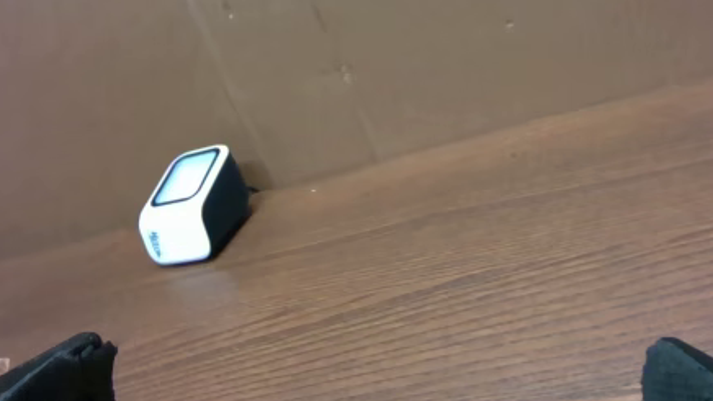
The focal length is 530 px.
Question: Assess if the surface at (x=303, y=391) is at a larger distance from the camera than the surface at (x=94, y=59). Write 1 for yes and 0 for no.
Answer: 0

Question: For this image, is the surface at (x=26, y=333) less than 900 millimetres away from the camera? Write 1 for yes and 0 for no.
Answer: 1

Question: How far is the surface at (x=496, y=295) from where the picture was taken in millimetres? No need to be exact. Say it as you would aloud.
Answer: three hundred seventy-four millimetres

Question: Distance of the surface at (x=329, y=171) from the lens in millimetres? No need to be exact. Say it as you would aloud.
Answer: six hundred eighty-nine millimetres

